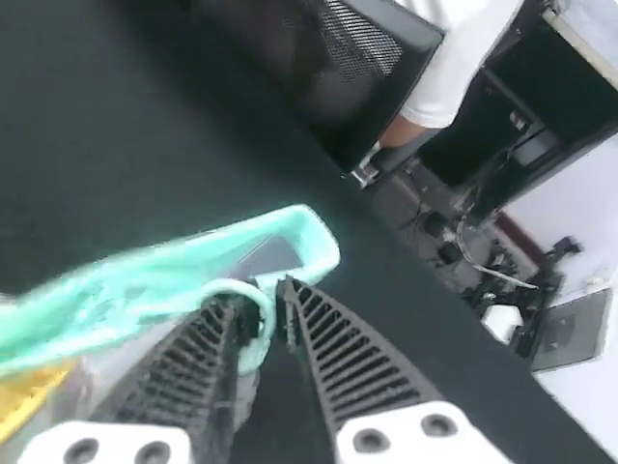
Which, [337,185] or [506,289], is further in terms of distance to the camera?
[506,289]

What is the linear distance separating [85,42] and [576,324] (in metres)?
1.517

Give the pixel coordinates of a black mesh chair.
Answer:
(357, 67)

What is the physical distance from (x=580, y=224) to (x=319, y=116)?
5.116 feet

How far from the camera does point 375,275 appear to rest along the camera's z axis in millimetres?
448

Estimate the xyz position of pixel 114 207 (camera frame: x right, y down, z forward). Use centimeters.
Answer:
(-16.1, -1.6, 37.5)

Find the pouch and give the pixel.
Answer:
(146, 275)

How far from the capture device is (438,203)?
5.999ft

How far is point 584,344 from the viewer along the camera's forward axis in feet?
4.209

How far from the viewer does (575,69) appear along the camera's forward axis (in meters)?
1.462

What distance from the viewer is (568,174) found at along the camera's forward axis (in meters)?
1.737

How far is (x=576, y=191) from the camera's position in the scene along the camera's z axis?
173.7 cm

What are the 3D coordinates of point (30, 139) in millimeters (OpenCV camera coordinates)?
(-233, -73, 375)

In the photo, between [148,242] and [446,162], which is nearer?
[148,242]

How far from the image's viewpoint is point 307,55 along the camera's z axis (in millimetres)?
589

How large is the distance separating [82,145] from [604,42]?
1704 millimetres

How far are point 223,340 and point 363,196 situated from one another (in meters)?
0.412

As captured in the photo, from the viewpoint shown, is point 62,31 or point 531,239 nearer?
point 62,31

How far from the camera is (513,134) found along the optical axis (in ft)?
5.550
